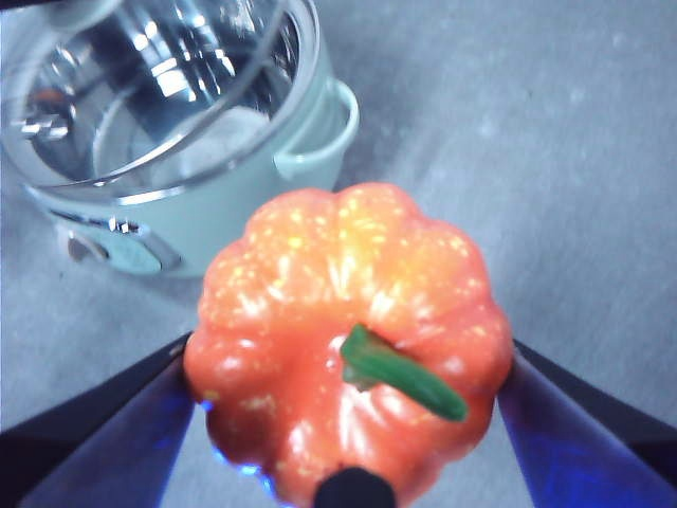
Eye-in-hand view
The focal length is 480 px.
1. How far back from the lens is the pumpkin at <349, 370>?
Around 8.5 centimeters.
2. Of point <504, 412> and the green stem at <402, 373>, which is a longer way from the camera?
Point <504, 412>, by depth.
3. Depth reading at point <178, 195>?
The camera is 29.3 centimeters from point <178, 195>.
